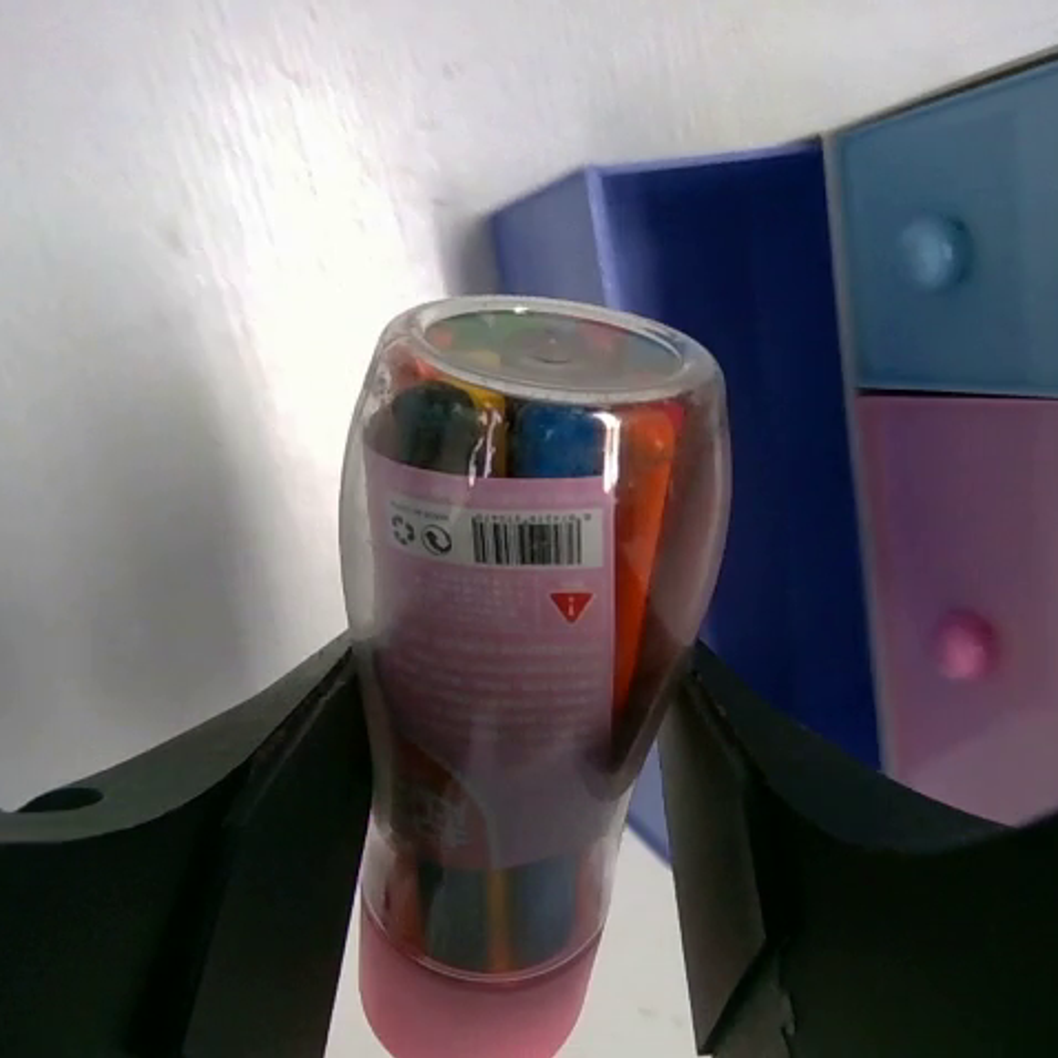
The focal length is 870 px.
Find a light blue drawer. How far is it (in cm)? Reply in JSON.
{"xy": [963, 187], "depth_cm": 21.4}
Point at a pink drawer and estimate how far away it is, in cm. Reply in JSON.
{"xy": [972, 481], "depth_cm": 23.7}
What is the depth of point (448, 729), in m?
0.108
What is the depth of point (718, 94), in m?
0.321
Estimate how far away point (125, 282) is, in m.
0.250
